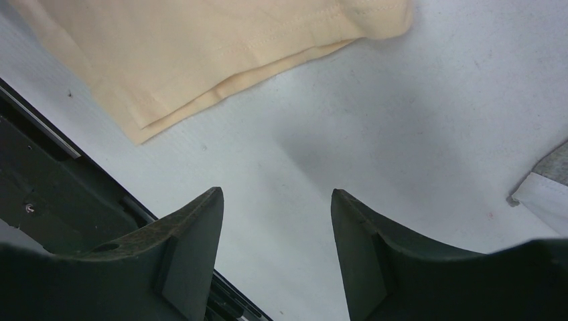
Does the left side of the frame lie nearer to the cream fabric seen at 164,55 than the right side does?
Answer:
Yes
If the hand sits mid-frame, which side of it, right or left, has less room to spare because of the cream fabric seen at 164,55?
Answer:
Left
